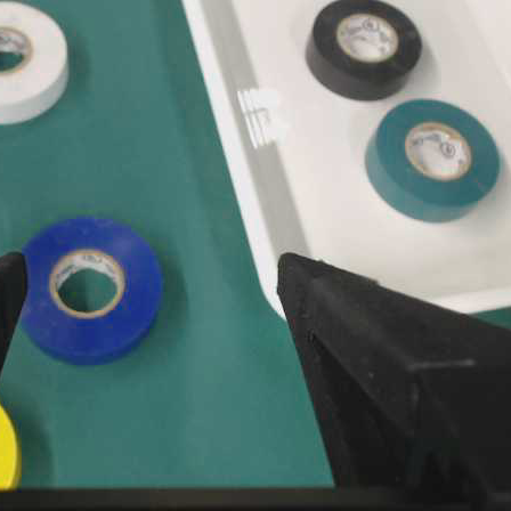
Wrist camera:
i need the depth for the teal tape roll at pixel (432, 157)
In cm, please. 42.1 centimeters
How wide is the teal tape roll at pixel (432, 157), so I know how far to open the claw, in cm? 6.8 centimeters
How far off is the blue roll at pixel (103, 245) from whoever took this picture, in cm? 37.9 centimeters
